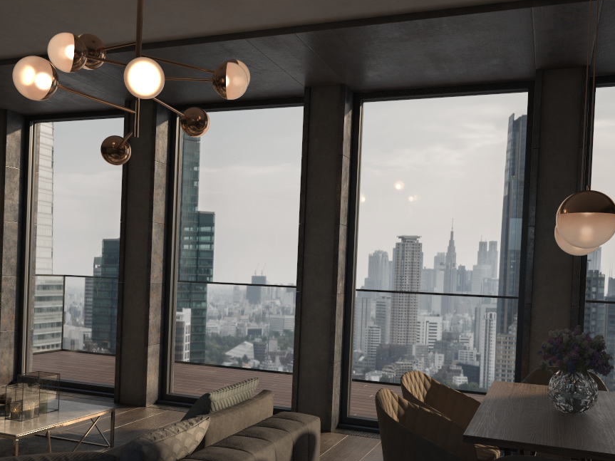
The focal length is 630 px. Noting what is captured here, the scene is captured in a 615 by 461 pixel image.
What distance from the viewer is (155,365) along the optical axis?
6.16 meters

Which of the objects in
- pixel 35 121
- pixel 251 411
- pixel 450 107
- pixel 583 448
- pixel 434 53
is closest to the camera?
pixel 583 448

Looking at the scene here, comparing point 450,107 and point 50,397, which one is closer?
point 50,397

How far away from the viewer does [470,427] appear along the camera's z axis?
248 centimetres

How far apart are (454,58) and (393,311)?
2.13m

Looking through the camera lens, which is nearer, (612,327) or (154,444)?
(154,444)

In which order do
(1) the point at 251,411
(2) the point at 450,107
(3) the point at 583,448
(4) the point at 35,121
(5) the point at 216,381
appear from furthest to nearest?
(4) the point at 35,121
(5) the point at 216,381
(2) the point at 450,107
(1) the point at 251,411
(3) the point at 583,448

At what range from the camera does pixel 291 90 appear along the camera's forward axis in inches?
229

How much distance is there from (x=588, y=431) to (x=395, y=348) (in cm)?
302

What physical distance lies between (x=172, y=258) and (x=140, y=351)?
99 cm

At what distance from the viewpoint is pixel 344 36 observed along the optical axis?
4476mm

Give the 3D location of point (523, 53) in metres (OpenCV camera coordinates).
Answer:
(1.55, -1.26, 4.66)

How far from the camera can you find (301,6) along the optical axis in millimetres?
4140

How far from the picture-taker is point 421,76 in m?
5.26

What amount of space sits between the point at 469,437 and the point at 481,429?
13cm

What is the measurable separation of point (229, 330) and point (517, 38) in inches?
141

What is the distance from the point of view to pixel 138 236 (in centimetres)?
622

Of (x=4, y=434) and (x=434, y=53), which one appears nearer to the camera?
(x=4, y=434)

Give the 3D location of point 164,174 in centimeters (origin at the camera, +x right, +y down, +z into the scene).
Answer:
(-142, -56, 633)

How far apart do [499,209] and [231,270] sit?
254 centimetres

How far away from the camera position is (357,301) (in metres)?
5.65

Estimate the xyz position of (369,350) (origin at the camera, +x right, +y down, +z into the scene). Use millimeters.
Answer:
(555, 1077, 5565)

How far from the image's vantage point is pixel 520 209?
522cm
